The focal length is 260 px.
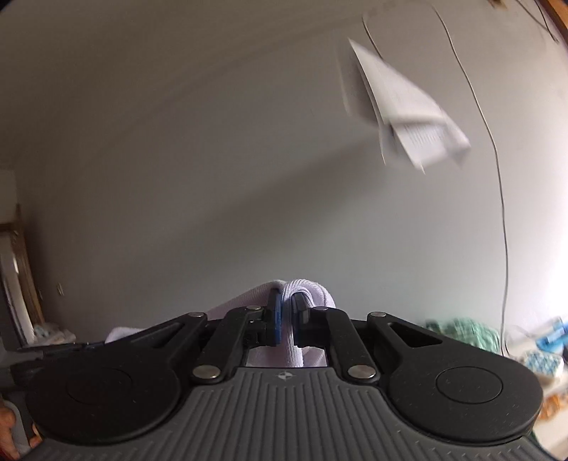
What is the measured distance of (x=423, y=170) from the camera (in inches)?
27.00

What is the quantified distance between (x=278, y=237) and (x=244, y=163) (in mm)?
264

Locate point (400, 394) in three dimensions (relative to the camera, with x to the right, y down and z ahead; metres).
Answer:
(0.026, 0.037, 0.047)

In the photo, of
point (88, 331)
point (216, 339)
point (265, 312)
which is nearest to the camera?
point (216, 339)

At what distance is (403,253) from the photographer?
0.736m

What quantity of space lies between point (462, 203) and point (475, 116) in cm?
29.0

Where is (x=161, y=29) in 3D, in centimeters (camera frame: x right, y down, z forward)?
(-55.9, -92.6, 83.4)

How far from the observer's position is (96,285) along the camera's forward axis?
115.2 centimetres

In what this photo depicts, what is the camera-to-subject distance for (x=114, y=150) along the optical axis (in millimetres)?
973

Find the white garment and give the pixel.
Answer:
(305, 287)

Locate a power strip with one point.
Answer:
(550, 337)

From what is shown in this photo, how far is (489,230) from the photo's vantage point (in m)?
0.645

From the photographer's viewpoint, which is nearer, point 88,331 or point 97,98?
point 97,98

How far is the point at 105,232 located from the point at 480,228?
1.528m

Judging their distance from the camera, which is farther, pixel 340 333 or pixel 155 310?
pixel 155 310

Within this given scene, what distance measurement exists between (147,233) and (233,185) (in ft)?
1.451

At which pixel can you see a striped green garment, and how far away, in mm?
(465, 332), 553 mm

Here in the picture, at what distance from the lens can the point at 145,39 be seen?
86.5cm

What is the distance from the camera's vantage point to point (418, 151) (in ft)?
1.261

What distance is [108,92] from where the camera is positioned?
3.140ft

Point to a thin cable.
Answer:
[501, 198]
